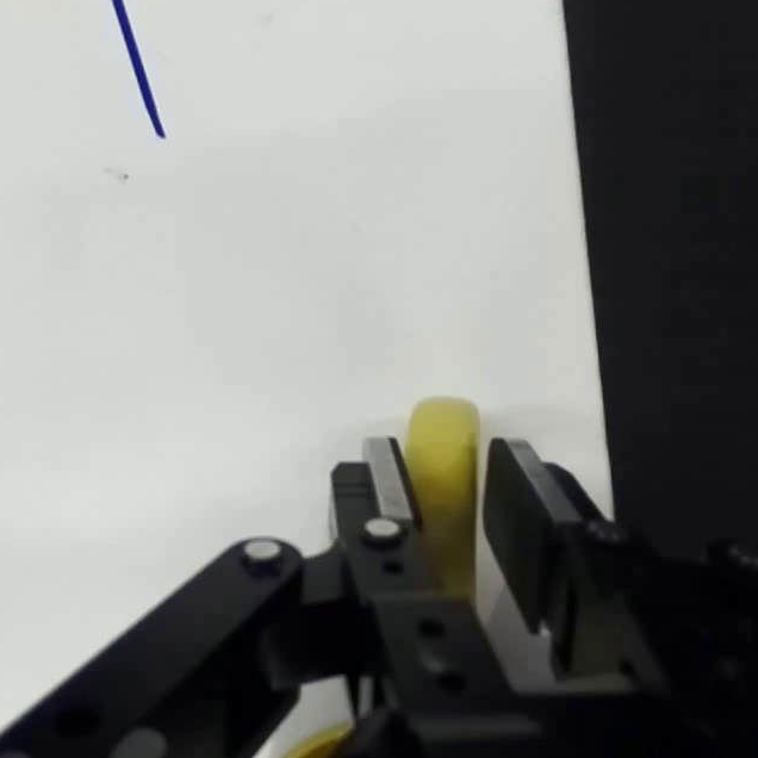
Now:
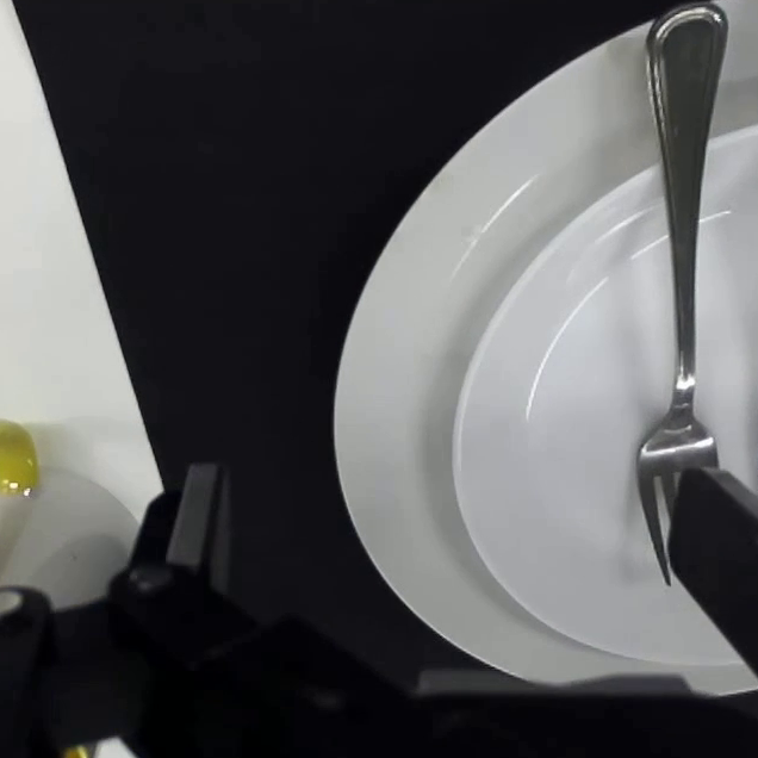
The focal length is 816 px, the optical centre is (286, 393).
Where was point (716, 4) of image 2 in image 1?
out of view
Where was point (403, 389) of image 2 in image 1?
out of view
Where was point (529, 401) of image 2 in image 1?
out of view
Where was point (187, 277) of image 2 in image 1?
[711, 218]
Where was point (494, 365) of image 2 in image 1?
out of view
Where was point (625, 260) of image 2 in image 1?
out of view
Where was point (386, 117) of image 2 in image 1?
out of view
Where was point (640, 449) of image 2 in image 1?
out of view
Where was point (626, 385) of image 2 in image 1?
out of view
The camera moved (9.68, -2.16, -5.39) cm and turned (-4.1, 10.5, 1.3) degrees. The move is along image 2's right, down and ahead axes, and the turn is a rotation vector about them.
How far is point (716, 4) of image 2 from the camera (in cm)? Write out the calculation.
Match in image 1: out of view, so can't triangulate
Depth by eye ≈ 20.3 cm
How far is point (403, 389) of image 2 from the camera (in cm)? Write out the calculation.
Match in image 1: out of view, so can't triangulate
Depth by eye ≈ 25.5 cm
